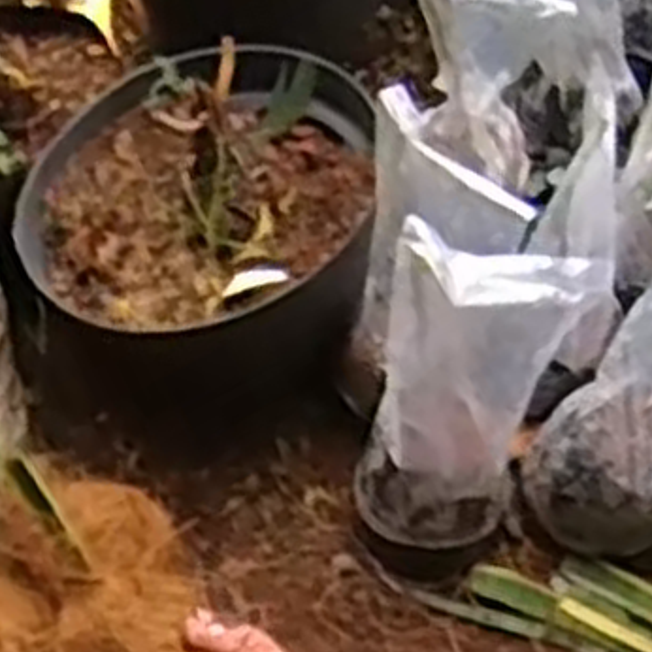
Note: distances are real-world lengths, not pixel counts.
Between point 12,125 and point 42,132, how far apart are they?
0.021 meters

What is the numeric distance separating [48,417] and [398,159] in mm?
332

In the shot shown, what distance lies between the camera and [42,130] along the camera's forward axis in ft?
3.199

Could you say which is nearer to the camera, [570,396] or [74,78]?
[570,396]

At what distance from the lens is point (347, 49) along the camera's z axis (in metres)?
1.196

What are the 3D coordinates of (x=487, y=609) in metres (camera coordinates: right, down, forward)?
(0.098, 0.173, 0.843)

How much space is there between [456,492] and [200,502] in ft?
0.675

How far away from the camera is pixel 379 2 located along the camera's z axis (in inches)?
46.64

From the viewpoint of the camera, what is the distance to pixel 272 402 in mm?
952

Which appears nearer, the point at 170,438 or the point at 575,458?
the point at 575,458

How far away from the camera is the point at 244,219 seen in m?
0.901

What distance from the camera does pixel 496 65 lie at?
94.7cm

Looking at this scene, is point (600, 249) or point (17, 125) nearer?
point (600, 249)

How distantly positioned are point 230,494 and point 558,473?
0.224 metres

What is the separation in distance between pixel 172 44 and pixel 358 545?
47.2 centimetres

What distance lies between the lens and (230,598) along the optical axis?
0.865 m

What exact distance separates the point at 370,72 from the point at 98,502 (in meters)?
0.528

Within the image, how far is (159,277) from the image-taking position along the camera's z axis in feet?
2.959

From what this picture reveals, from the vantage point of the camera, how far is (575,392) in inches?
33.45

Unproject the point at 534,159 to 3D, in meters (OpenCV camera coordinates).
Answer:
(0.151, -0.121, 1.005)

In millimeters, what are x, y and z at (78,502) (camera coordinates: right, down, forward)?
(-145, 104, 826)
